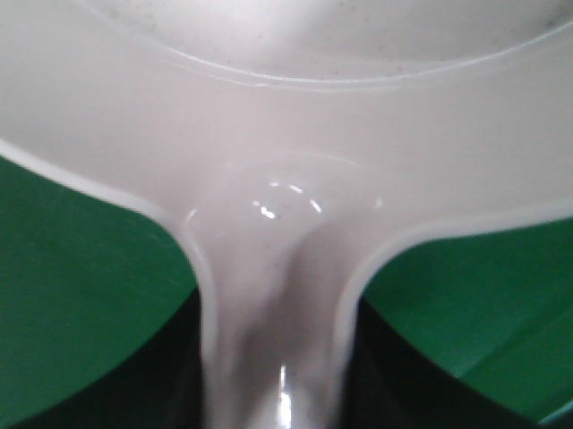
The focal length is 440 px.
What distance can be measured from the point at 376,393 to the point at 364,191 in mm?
48

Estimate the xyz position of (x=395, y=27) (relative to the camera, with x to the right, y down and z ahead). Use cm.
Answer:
(3.1, -4.3, 11.5)

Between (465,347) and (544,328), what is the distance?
0.098ft

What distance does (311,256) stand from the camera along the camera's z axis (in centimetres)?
10.5

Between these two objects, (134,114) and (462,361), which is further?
(462,361)

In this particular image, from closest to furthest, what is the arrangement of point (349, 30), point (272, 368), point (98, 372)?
point (272, 368) < point (349, 30) < point (98, 372)

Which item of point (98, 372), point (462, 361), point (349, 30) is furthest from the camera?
point (98, 372)

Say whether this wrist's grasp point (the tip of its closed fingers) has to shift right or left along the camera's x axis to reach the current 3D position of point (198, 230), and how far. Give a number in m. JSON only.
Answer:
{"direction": "left", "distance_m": 0.019}

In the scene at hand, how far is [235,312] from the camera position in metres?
0.100

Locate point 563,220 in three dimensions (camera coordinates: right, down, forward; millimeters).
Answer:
(94, 8, 144)

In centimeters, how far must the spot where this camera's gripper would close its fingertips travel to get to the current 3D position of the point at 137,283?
9.7

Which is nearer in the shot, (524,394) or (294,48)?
(294,48)

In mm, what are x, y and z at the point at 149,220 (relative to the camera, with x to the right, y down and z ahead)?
(-47, 9, 167)

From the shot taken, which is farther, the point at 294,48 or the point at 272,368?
the point at 294,48

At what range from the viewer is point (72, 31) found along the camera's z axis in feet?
0.380

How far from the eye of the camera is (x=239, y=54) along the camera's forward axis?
0.415 ft

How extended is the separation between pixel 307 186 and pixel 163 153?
0.037 m

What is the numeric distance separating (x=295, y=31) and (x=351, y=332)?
0.078 m

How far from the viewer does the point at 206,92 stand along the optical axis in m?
0.126

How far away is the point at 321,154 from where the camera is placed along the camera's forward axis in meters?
0.117

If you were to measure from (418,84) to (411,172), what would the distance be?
26 millimetres

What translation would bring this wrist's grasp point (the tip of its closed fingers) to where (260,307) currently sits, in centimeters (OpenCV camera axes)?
(-0.3, -0.5, -2.0)

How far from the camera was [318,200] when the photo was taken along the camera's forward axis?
0.112 m

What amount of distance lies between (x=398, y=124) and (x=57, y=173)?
0.087 metres

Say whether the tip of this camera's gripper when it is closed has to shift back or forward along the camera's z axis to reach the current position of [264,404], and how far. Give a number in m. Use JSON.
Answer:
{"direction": "back", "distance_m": 0.026}

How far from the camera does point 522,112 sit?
10.7 centimetres

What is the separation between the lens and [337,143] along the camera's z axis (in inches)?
4.63
